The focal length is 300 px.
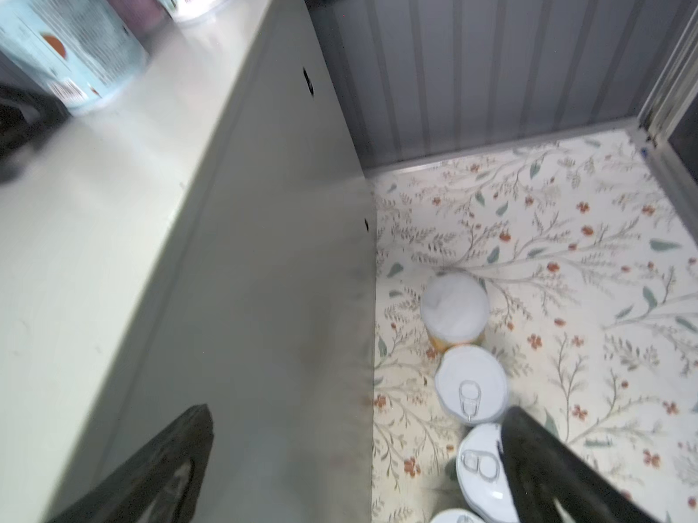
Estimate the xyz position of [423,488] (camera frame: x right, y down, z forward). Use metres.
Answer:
(0.084, 0.240, 0.338)

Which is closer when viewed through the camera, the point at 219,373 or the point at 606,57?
the point at 219,373

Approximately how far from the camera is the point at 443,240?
479 millimetres

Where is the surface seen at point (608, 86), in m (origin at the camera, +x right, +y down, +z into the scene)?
(0.418, -0.265, 0.462)

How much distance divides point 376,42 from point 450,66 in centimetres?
12.2

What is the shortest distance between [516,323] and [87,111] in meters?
0.482

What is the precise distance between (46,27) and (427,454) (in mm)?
481

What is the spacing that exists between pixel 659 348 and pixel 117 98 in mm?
568

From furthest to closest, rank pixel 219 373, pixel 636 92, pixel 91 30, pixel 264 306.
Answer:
1. pixel 636 92
2. pixel 91 30
3. pixel 264 306
4. pixel 219 373

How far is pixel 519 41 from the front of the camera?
1.375ft

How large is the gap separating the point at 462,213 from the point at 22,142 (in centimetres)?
50.1

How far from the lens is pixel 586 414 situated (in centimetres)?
32.3

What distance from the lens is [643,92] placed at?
466mm

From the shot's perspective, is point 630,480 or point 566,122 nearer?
point 630,480

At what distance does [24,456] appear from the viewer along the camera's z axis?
3.53 inches

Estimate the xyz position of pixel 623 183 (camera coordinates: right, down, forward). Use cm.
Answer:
(41.0, -10.9, 42.9)

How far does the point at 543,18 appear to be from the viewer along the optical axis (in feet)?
1.293

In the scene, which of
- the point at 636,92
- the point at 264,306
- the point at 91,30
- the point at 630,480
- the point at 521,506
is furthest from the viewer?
the point at 636,92

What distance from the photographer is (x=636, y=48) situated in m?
0.415

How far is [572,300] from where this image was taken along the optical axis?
379 mm

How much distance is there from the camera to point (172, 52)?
22.8 cm

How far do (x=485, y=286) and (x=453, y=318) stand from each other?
0.399ft
